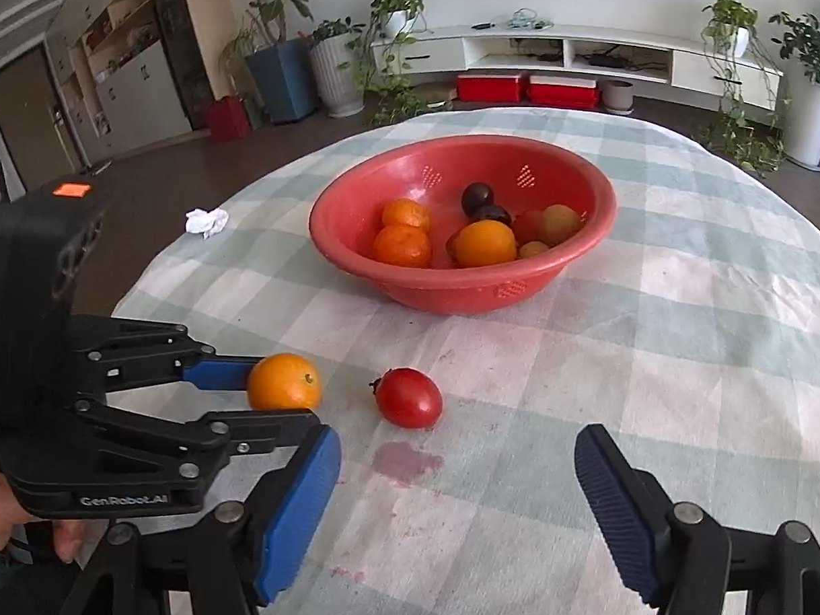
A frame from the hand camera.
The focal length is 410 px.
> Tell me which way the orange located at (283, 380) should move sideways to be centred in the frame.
right
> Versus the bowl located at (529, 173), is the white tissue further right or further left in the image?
left
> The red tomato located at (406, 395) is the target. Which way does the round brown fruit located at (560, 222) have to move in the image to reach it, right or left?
left
